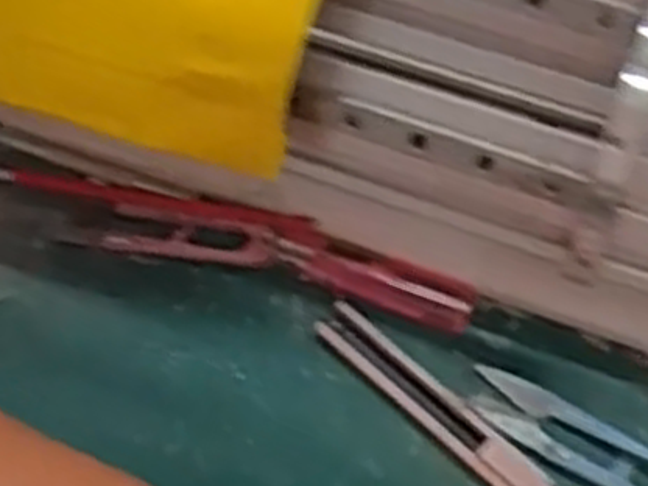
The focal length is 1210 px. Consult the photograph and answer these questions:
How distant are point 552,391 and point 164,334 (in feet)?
0.49

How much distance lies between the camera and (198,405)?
1.491ft

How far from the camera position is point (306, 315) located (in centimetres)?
46.6

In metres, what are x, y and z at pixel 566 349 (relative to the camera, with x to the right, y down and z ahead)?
(0.092, 0.040, 0.457)

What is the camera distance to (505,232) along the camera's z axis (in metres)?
0.42

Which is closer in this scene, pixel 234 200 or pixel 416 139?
pixel 416 139

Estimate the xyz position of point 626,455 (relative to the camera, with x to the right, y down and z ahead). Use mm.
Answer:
(108, 76, 434)

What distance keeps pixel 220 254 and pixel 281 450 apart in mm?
81

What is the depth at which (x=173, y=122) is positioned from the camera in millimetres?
416

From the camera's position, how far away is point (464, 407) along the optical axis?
0.44 metres

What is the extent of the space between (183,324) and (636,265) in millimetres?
173

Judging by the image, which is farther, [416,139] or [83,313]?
[83,313]

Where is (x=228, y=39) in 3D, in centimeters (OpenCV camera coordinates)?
(-3.2, -6.7, 39.9)

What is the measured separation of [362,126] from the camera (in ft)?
1.39

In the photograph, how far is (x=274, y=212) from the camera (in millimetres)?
471

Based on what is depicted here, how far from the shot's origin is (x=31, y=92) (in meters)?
0.43

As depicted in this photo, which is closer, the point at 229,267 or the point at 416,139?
the point at 416,139

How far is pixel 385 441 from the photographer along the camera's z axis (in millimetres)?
440

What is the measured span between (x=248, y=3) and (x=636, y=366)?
197mm

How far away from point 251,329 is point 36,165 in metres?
0.11

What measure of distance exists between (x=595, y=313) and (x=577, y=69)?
0.10 metres
